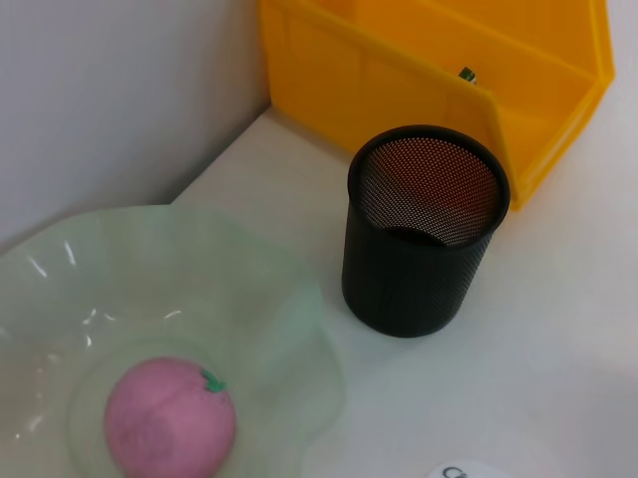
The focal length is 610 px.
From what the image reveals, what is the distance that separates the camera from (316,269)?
401 millimetres

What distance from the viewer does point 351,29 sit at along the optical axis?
356mm

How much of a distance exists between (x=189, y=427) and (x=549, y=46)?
0.34 m

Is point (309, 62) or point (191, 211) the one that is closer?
point (191, 211)

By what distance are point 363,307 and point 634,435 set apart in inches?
6.55

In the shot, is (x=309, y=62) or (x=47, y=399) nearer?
(x=47, y=399)

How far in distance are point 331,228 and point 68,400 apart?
0.20 meters

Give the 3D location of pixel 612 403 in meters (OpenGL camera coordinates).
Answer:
(0.173, -0.094, -0.353)

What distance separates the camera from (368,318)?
0.37 metres

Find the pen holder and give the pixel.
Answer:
(424, 230)

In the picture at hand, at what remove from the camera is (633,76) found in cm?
50.9

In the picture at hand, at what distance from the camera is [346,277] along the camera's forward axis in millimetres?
369

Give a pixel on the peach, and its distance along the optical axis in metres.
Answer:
(169, 417), 0.286 metres

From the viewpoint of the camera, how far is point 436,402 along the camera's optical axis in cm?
35.2

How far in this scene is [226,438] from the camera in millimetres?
304

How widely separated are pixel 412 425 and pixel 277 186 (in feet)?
0.63

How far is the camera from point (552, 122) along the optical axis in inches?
17.98

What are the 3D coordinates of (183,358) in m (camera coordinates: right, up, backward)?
(-0.076, -0.070, -0.364)
